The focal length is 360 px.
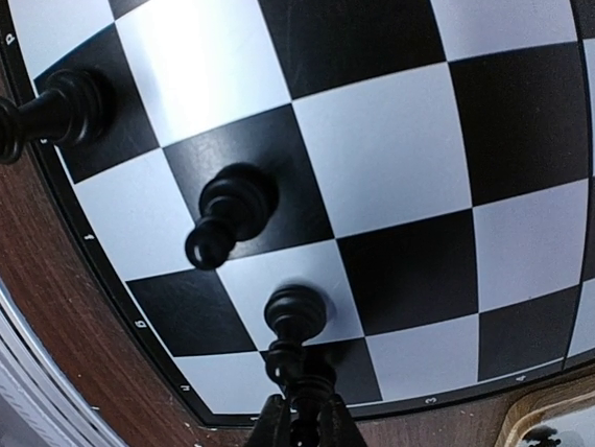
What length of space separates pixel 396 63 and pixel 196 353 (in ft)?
0.321

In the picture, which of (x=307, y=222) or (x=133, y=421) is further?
(x=133, y=421)

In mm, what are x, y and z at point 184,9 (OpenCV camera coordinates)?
(-23, -43, 60)

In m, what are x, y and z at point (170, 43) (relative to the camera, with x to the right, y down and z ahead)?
(-0.026, -0.037, 0.064)

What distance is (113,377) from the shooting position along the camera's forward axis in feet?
0.495

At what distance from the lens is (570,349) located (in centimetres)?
8.6

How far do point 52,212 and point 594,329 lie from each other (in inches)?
7.55

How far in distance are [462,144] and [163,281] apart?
0.270ft

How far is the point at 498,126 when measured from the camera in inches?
2.47

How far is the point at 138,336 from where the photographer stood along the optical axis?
10.6 cm

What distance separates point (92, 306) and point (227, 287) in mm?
80

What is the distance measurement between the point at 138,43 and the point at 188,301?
0.222 feet

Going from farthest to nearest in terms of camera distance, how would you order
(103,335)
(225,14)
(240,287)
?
(103,335) → (240,287) → (225,14)

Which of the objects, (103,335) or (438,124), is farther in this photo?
(103,335)

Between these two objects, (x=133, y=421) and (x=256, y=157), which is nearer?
(x=256, y=157)

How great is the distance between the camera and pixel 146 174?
3.09 inches

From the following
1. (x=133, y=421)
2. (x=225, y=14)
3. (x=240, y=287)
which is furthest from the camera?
(x=133, y=421)

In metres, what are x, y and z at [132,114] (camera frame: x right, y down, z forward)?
(-0.038, -0.025, 0.072)

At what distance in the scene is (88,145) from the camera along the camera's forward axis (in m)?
0.075

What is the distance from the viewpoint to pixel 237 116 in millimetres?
70

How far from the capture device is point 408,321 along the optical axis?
0.087 m

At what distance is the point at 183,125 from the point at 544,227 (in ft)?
0.283

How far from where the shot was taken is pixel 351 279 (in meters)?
0.083
